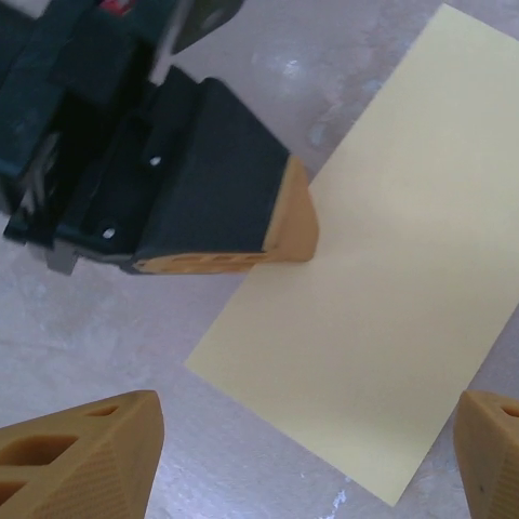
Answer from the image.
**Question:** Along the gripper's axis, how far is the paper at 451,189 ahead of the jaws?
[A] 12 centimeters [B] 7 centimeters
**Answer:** A

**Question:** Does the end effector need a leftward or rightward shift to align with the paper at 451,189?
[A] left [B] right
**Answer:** B

